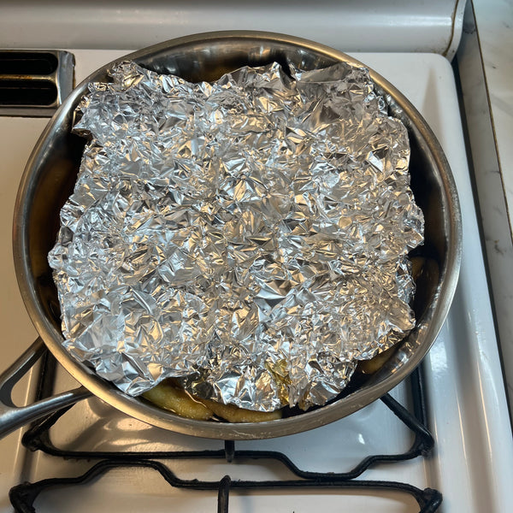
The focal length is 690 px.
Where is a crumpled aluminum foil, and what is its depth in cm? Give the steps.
Position in the image: (238, 233)
Opposite edges: (54, 269), (410, 197)
Span in pixels = √((410 - 54)² + (269 - 197)²) = 363 px
Physical span ≈ 24.0 cm
Depth = focal length · physical span / span in pixels = 690 · 24.0 / 363 = 45.6 cm
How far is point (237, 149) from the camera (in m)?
0.481
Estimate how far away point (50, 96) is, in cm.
51.8
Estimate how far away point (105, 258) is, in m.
0.445
